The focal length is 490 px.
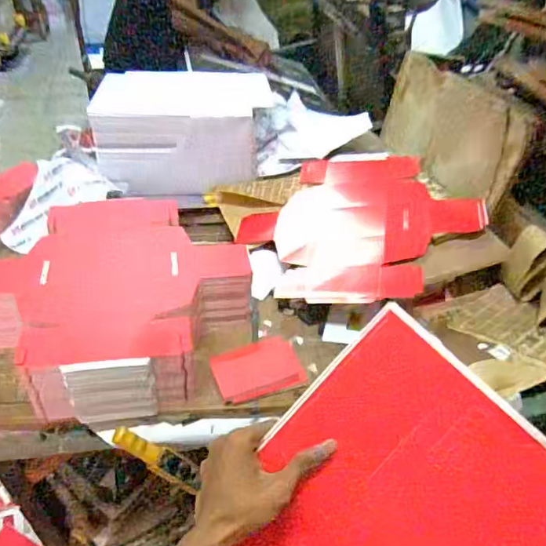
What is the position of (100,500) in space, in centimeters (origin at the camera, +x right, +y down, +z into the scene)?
(-40.3, 53.0, 107.4)

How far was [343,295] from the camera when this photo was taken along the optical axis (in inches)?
37.97

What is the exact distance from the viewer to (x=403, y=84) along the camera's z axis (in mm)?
1281

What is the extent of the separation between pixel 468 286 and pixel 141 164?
0.78 m

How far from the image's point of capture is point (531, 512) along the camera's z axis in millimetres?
453

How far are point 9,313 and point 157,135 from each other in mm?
565

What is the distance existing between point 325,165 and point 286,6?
1.26 m

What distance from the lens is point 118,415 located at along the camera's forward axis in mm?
749

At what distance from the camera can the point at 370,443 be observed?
0.46 metres

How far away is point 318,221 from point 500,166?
35.9 cm

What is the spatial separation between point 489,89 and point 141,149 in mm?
752

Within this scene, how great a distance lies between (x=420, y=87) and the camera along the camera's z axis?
1210 millimetres

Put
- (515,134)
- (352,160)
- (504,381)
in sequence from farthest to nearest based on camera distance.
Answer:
1. (352,160)
2. (515,134)
3. (504,381)

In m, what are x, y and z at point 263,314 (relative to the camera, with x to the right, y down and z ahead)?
(-0.021, 0.085, 0.987)

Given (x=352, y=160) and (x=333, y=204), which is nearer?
(x=333, y=204)

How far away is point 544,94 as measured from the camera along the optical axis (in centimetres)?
90.5

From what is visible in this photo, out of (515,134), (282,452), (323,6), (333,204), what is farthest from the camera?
(323,6)

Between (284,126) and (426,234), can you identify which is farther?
(284,126)

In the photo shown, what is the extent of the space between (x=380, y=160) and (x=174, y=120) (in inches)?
19.45

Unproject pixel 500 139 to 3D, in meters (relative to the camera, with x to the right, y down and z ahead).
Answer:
(0.431, -0.250, 1.004)

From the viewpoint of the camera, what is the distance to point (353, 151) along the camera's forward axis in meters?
1.25

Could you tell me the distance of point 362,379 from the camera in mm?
457

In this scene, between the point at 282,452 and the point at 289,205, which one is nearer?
the point at 282,452
